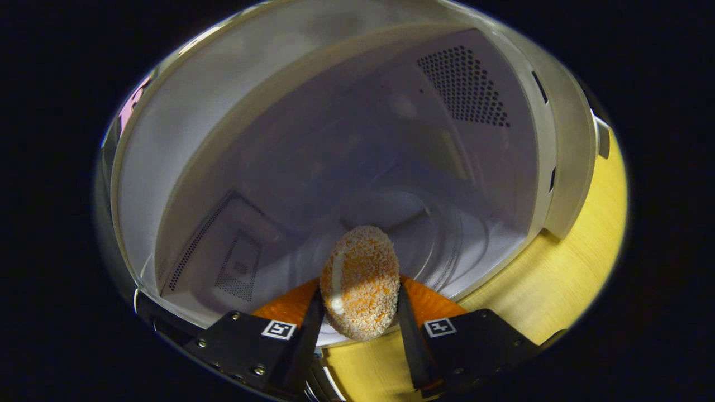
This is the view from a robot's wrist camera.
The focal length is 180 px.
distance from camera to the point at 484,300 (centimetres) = 11.6
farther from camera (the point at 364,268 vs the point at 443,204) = point at 443,204
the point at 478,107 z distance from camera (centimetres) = 7.9
